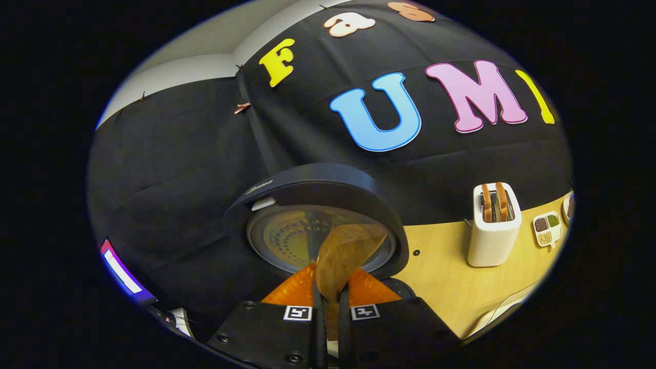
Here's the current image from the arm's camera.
Query: Which is farther away in this picture, the surface at x=325, y=81 or the surface at x=281, y=125? Answer in JSON.
Result: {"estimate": "surface at x=281, y=125"}
Query: At what distance from the camera does the surface at x=382, y=291 appear? Give it in inches. Answer in JSON.
Result: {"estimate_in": 3.1}
Query: depth of the surface at x=225, y=218
Give it in inches. Answer in JSON.
Result: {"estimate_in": 6.3}
Query: Estimate depth: the surface at x=220, y=239. Give it in inches. Answer in JSON.
Result: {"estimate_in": 29.9}
Query: depth of the surface at x=360, y=201
Give it in inches. Answer in JSON.
Result: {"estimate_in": 5.1}
Query: the depth at the surface at x=289, y=90? Give it in inches. Answer in JSON.
Result: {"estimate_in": 24.6}
Query: how far away is the surface at x=382, y=291 from the surface at x=225, y=218
Give it in inches. Answer in JSON.
Result: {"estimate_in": 6.9}
